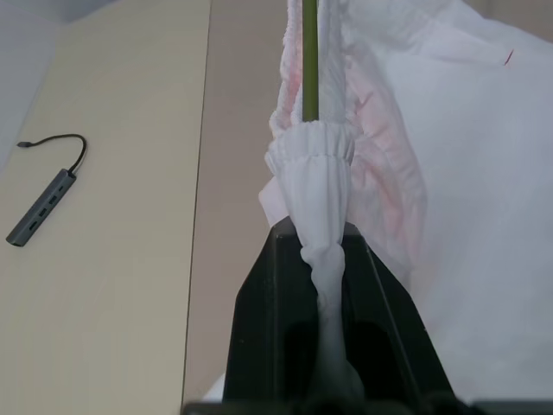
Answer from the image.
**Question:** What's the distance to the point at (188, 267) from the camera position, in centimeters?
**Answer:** About 30 cm

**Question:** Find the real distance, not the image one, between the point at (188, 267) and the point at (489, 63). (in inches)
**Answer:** About 12 in

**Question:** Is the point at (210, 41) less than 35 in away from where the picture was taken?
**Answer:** Yes

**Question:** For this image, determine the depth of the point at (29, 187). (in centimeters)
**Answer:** About 49 cm

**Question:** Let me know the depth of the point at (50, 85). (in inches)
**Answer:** About 24 in

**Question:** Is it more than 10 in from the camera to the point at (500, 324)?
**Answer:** No

